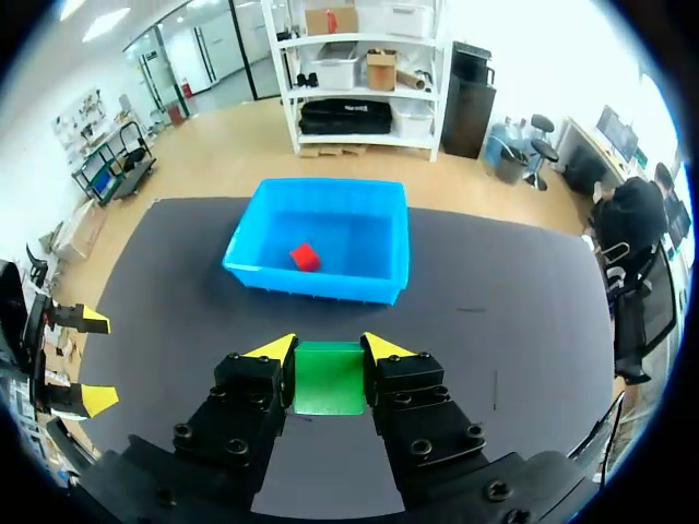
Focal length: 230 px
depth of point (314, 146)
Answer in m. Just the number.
1.730
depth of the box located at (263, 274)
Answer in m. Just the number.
0.270
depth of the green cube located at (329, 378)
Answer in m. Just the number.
0.088
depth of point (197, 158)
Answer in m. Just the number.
1.976
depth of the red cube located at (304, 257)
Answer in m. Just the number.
0.313
